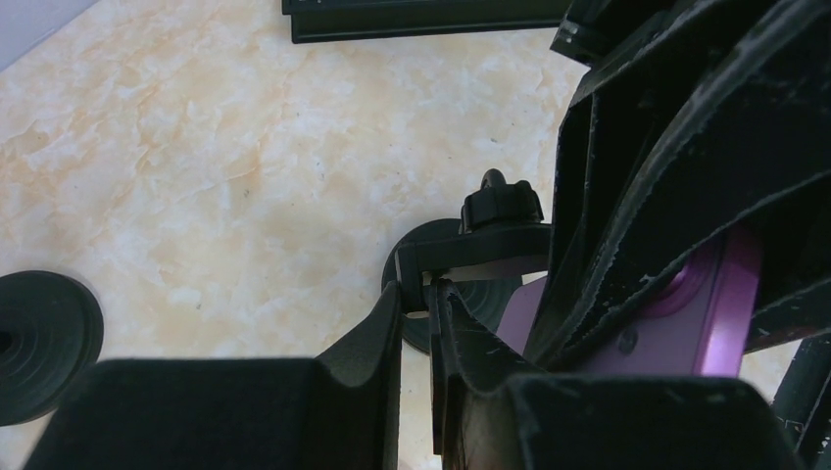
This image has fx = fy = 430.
Say whether the slim purple-edged phone at (682,338) is less than 5 cm from the pincer tips.
Answer:
No
